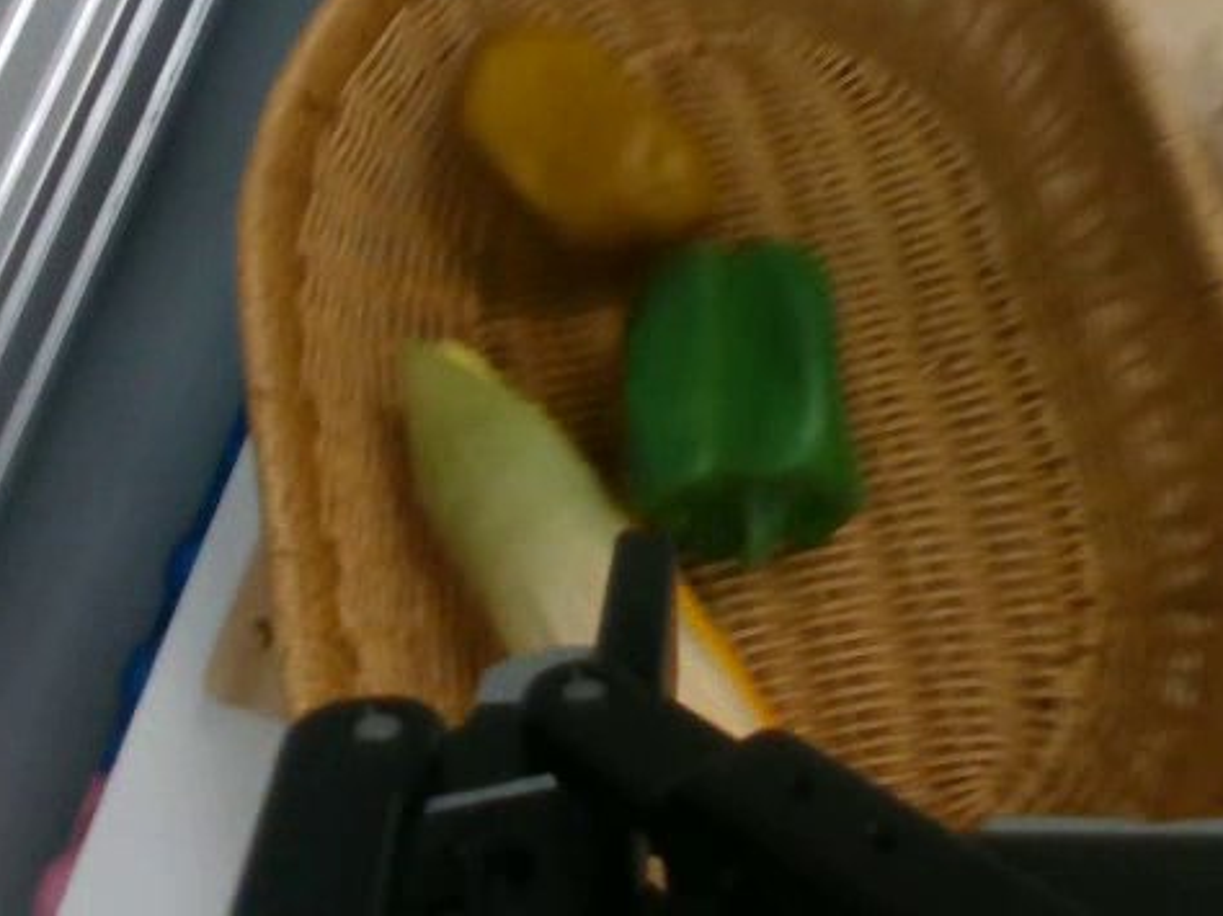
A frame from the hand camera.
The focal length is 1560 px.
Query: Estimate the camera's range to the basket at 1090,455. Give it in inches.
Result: 17.9 in
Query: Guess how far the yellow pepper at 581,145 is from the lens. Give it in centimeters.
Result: 46.4 cm
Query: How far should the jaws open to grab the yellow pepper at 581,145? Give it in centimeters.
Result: 5.4 cm
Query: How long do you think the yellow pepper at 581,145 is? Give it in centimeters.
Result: 8.5 cm
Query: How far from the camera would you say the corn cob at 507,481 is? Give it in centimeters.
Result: 42.2 cm
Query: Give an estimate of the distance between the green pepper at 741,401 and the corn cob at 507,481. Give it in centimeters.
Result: 6.7 cm
